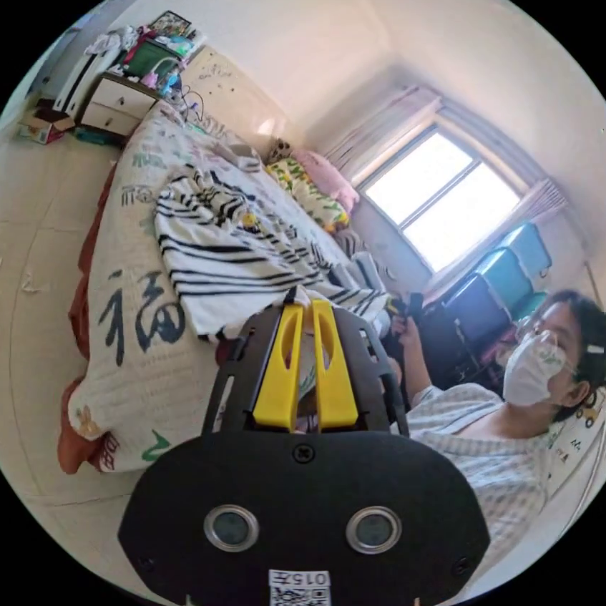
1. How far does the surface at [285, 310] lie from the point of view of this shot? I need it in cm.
11.4 cm
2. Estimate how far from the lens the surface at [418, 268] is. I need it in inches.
71.9 in
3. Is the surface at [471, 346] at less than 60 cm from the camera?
no
